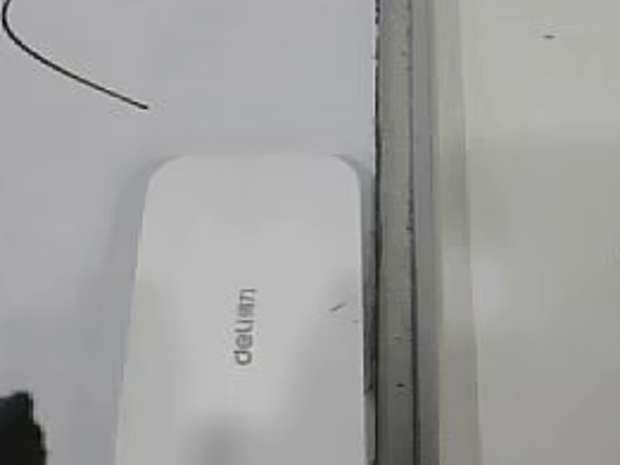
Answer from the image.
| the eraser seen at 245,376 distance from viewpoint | 0.292 m |
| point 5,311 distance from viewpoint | 0.342 m |
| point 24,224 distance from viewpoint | 0.360 m |
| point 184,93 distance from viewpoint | 0.389 m |
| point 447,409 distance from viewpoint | 0.330 m |
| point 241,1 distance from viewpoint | 0.411 m |
